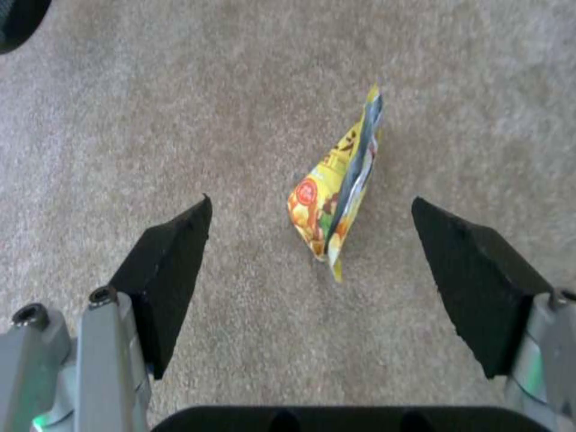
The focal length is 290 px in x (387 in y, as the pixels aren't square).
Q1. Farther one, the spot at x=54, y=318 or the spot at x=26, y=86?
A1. The spot at x=26, y=86

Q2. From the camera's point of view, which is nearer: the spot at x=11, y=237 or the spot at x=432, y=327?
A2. The spot at x=432, y=327

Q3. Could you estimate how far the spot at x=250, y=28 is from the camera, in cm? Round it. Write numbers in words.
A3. Thirty-one centimetres

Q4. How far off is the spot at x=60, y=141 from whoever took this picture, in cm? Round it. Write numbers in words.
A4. Thirty-five centimetres

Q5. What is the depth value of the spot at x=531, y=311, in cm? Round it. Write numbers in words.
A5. Eight centimetres

